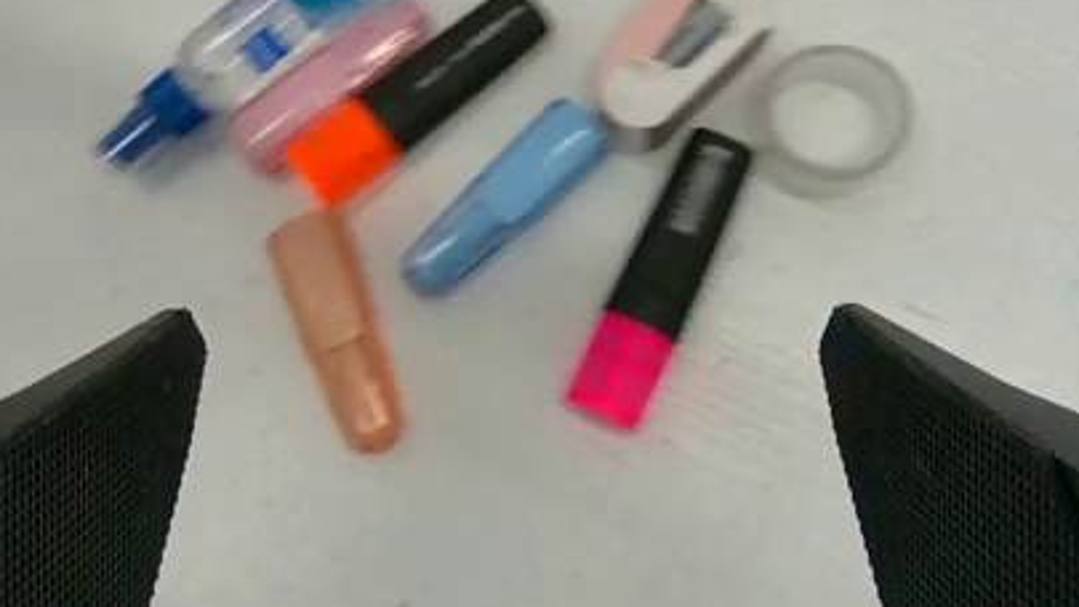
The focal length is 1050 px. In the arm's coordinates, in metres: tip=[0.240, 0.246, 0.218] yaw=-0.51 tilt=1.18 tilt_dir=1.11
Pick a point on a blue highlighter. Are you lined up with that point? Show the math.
Blue highlighter: at (558, 153)
Where the gripper would land, going straight down: (587, 429)
Error right in the image ≈ -0.009 m
Error up in the image ≈ 0.091 m
Image right, in the arm's axes = (cos(yaw), sin(yaw)) = (cos(-0.51), sin(-0.51)) = (0.873, -0.488)
Image up, in the arm's axes = (-sin(yaw), cos(yaw)) = (0.488, 0.873)
Move = error right × image right + error up × image up = -0.009 × (0.873, -0.488) + 0.091 × (0.488, 0.873) = (0.037, 0.084) m
Goal = tip + move = (0.240, 0.246) + (0.037, 0.084) = (0.277, 0.330) m
Distance to move = √(0.037² + 0.084²) = 0.092 m
Lined up (within 0.02 m)? 0.092 ≥ 0.02, so no
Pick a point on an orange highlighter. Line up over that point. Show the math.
Orange highlighter: at (360, 139)
Where the gripper would land, going straight down: (587, 429)
Error right in the image ≈ -0.077 m
Error up in the image ≈ 0.099 m
Image right, in the arm's axes = (cos(yaw), sin(yaw)) = (cos(-0.51), sin(-0.51)) = (0.873, -0.488)
Image up, in the arm's axes = (-sin(yaw), cos(yaw)) = (0.488, 0.873)
Move = error right × image right + error up × image up = -0.077 × (0.873, -0.488) + 0.099 × (0.488, 0.873) = (-0.019, 0.124) m
Goal = tip + move = (0.240, 0.246) + (-0.019, 0.124) = (0.221, 0.370) m
Distance to move = √((-0.019)² + 0.124²) = 0.125 m
Lined up already (within 0.02 m)? 0.125 ≥ 0.02, so no
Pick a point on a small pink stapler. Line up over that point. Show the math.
Small pink stapler: at (680, 46)
Where the gripper would land, going straight down: (587, 429)
Error right in the image ≈ 0.034 m
Error up in the image ≈ 0.126 m
Image right, in the arm's axes = (cos(yaw), sin(yaw)) = (cos(-0.51), sin(-0.51)) = (0.873, -0.488)
Image up, in the arm's axes = (-sin(yaw), cos(yaw)) = (0.488, 0.873)
Move = error right × image right + error up × image up = 0.034 × (0.873, -0.488) + 0.126 × (0.488, 0.873) = (0.091, 0.093) m
Goal = tip + move = (0.240, 0.246) + (0.091, 0.093) = (0.331, 0.339) m
Distance to move = √(0.091² + 0.093²) = 0.130 m
Lined up already (within 0.02 m)? 0.130 ≥ 0.02, so no
